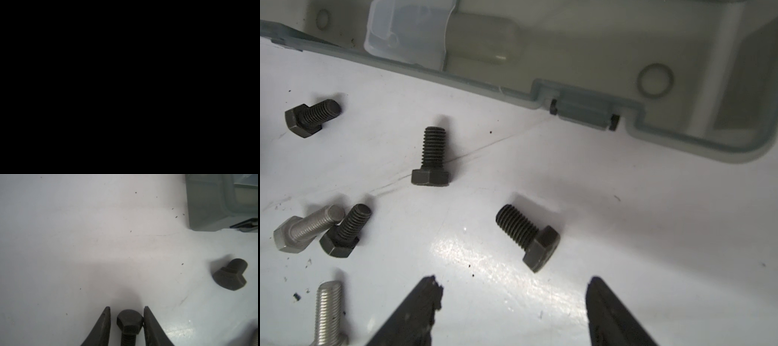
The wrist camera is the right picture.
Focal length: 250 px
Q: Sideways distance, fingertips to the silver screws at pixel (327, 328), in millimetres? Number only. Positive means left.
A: 133
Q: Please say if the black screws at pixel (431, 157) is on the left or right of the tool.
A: left
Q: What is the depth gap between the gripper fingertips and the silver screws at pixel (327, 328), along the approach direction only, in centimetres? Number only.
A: 5.0
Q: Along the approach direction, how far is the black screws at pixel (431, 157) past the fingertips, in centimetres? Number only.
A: 7.2
